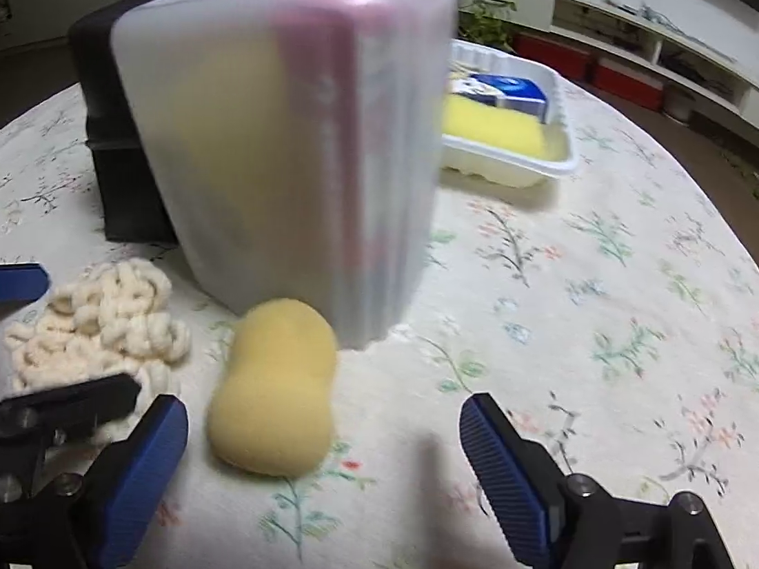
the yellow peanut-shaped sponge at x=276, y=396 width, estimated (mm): 35
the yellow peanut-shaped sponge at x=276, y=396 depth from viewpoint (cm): 11.5
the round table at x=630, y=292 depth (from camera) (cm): 17.5
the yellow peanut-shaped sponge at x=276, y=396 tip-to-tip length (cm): 5.6
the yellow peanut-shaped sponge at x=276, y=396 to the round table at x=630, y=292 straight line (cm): 18.3
